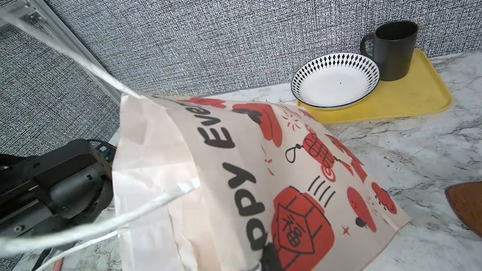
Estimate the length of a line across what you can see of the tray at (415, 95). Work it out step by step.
Physical span: about 26.2 cm
Edges: (331, 124), (439, 75)
Span in pixels = sqrt((439 - 331)^2 + (124 - 75)^2) = 119 px
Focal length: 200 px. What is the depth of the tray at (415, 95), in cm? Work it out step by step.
Depth = focal length * physical span / span in pixels = 200 * 26.2 / 119 = 44.0 cm
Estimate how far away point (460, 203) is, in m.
0.303
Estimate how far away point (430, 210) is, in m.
0.317
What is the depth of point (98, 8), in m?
0.615
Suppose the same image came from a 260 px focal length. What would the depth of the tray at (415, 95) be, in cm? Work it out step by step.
Depth = focal length * physical span / span in pixels = 260 * 26.2 / 119 = 57.2 cm
